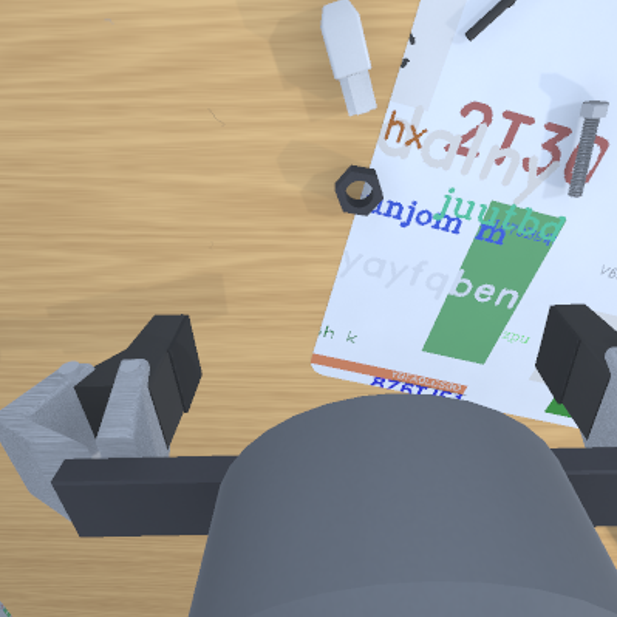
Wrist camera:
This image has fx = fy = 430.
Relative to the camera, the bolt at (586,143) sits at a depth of 17 centimetres.
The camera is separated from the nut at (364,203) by 19 centimetres.
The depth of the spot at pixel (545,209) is 19 centimetres.
